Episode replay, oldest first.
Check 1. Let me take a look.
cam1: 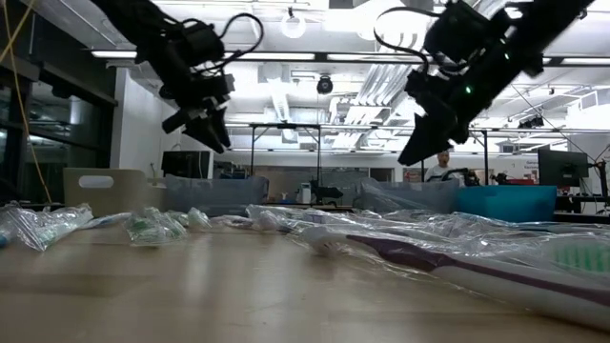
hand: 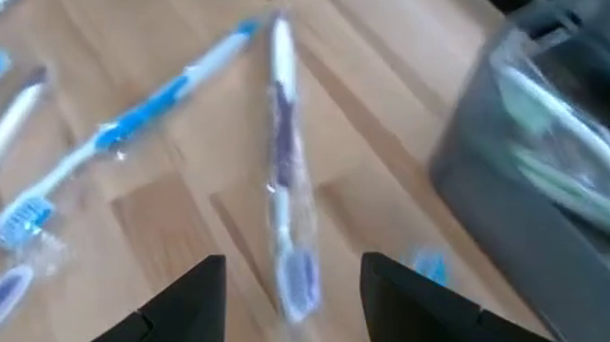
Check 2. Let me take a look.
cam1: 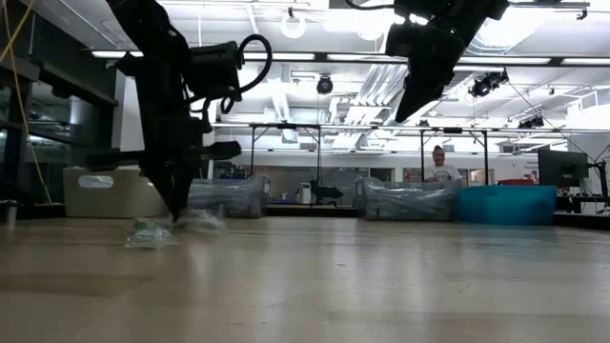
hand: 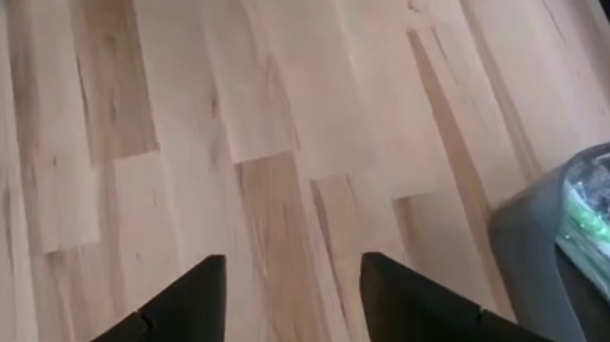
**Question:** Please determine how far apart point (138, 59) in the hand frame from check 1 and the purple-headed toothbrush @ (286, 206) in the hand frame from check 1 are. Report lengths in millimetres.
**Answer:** 125

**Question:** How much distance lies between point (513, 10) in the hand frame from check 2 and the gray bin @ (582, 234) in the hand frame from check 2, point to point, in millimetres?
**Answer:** 172

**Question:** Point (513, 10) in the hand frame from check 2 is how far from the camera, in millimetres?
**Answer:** 335

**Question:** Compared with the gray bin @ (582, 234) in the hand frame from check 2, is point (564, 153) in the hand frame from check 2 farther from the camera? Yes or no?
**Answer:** yes

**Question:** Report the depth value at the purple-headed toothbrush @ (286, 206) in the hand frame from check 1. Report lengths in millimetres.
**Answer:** 215

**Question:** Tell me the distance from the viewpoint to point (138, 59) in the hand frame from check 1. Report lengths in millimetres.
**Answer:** 252

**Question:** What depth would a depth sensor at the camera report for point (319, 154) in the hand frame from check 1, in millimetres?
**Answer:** 236

